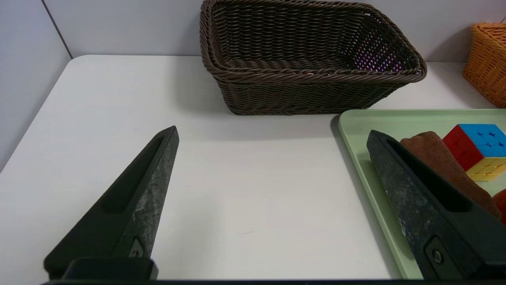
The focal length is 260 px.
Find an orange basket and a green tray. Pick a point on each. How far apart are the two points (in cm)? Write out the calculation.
Orange basket: pixel (485, 66), depth ≈ 46.1 cm
Green tray: pixel (401, 123), depth ≈ 40.4 cm
Difference across the image ≈ 21.8 cm
Depth difference = 46.1 - 40.4 = 5.7 cm
Distance = sqrt(difference across the image^2 + depth difference^2) = sqrt(21.8^2 + 5.7^2) = 22.5 cm
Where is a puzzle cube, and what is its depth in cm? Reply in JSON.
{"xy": [475, 141], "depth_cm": 31.1}
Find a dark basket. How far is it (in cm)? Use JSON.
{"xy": [304, 56], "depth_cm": 47.5}
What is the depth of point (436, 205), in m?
0.078
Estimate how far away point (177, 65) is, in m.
0.455
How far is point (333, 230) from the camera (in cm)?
28.1
